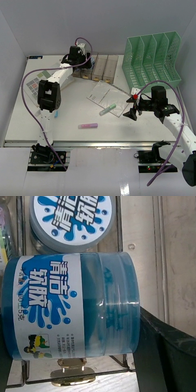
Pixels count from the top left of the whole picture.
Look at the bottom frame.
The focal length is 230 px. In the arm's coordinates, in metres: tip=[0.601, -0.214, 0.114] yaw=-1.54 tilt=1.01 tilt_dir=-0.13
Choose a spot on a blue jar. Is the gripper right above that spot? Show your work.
Blue jar: pixel (69, 306)
Spot straight below the gripper: (74, 308)
Gap right in the image ≈ -0.011 m
Gap up in the image ≈ 0.001 m
Image right, in the arm's axes = (cos(yaw), sin(yaw)) = (cos(-1.54), sin(-1.54)) = (0.031, -1.000)
Image up, in the arm's axes = (-sin(yaw), cos(yaw)) = (1.000, 0.031)
Move = gap right × image right + gap up × image up = -0.011 × (0.031, -1.000) + 0.001 × (1.000, 0.031) = (0.001, 0.011) m
Target = tip + move = (0.601, -0.214) + (0.001, 0.011) = (0.602, -0.203) m
Length of the move = √(0.001² + 0.011²) = 0.011 m
Lined up (within 0.02 m)? 0.011 < 0.02, so yes
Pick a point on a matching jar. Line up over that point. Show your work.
Matching jar: pixel (72, 208)
Spot straight below the gripper: (74, 308)
Gap right in the image ≈ 0.000 m
Gap up in the image ≈ 0.072 m
Image right, in the arm's axes = (cos(yaw), sin(yaw)) = (cos(-1.54), sin(-1.54)) = (0.031, -1.000)
Image up, in the arm's axes = (-sin(yaw), cos(yaw)) = (1.000, 0.031)
Move = gap right × image right + gap up × image up = 0.000 × (0.031, -1.000) + 0.072 × (1.000, 0.031) = (0.072, 0.002) m
Target = tip + move = (0.601, -0.214) + (0.072, 0.002) = (0.673, -0.212) m
Length of the move = √(0.072² + 0.002²) = 0.072 m
Lined up to begin with (within 0.02 m)? 0.072 ≥ 0.02, so no
